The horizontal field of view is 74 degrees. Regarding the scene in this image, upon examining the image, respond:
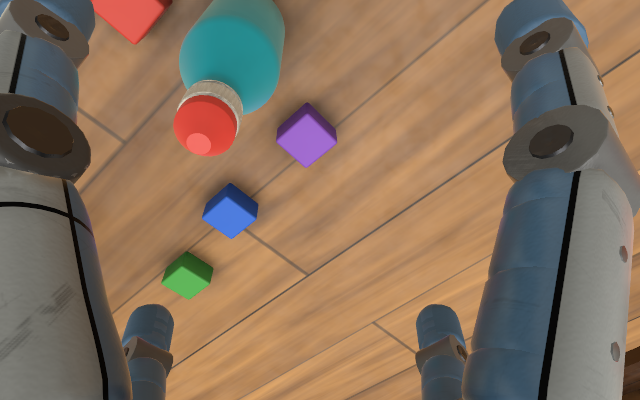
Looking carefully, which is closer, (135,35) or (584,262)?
(584,262)

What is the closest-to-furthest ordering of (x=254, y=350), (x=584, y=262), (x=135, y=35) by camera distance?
(x=584, y=262)
(x=135, y=35)
(x=254, y=350)

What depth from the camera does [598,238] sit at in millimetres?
50

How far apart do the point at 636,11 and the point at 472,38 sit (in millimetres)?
147

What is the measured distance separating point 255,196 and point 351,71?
18.1 centimetres

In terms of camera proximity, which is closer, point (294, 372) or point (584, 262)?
point (584, 262)

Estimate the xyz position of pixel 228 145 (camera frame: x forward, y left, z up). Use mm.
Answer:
(226, 49, 29)

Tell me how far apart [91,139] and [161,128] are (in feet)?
0.250

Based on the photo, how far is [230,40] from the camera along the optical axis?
265 millimetres

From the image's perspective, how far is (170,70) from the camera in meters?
0.404

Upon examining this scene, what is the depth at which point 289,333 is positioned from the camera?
2.127ft

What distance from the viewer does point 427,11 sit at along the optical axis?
38.0 centimetres

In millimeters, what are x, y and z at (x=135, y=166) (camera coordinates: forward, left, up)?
(466, 202, 37)

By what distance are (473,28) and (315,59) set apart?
148 mm

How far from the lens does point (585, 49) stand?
7.7cm

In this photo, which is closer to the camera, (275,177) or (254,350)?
(275,177)

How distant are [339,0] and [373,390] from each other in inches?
25.27

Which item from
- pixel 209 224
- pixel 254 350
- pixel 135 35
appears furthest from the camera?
pixel 254 350

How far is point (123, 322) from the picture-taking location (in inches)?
24.46

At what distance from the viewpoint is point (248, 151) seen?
0.459 metres

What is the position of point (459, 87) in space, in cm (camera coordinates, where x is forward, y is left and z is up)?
(42.3, -13.9, 11.2)

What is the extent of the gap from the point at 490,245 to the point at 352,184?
0.209 m

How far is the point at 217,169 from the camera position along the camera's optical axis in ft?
1.545
